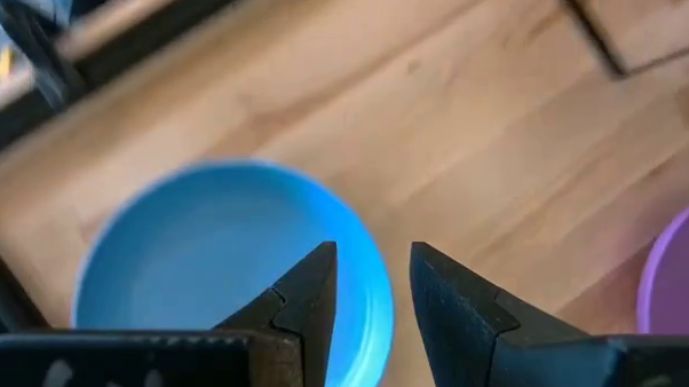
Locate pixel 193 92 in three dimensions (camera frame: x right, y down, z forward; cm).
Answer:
(-10.7, -7.2, 26.3)

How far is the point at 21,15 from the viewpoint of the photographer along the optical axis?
223mm

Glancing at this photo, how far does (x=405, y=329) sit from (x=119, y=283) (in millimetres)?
198

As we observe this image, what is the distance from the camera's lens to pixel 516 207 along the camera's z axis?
0.28m

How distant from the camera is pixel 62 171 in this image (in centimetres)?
25.5

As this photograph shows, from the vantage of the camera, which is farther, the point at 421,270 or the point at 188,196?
the point at 188,196

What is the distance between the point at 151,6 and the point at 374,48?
0.15 m

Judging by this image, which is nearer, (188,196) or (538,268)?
(188,196)

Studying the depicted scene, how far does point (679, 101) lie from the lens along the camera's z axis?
28.7 cm

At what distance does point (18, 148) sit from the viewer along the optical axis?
25.1 centimetres

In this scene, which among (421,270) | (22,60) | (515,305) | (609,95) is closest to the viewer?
(515,305)

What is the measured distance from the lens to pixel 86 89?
24.2 centimetres

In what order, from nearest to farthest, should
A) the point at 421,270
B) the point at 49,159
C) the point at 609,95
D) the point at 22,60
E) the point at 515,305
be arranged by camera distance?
the point at 515,305 < the point at 421,270 < the point at 22,60 < the point at 49,159 < the point at 609,95

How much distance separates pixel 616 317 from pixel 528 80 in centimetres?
19.3

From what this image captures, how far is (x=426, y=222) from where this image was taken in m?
0.27

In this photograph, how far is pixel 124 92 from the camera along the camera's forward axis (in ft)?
0.85

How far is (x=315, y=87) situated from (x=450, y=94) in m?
0.10

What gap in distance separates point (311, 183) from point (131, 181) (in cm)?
13.1

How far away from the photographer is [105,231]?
227 millimetres

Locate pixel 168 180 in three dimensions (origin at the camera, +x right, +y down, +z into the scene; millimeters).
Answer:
(-109, -8, 229)

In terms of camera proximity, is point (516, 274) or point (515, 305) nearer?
point (515, 305)

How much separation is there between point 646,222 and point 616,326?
83 mm

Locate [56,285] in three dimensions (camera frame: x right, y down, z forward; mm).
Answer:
(-199, 64, 254)
